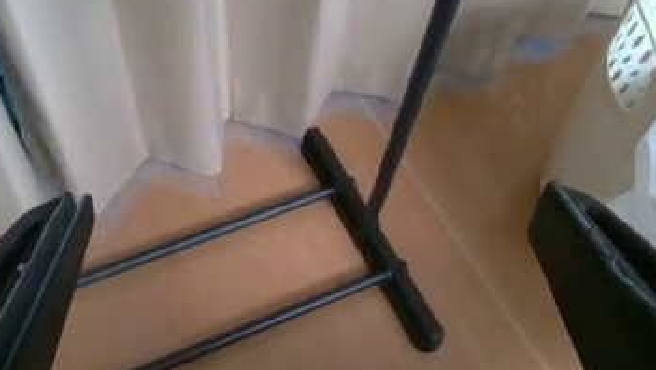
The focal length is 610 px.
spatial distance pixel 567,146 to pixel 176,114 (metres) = 0.569
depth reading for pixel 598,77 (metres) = 0.830
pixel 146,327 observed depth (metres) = 0.835
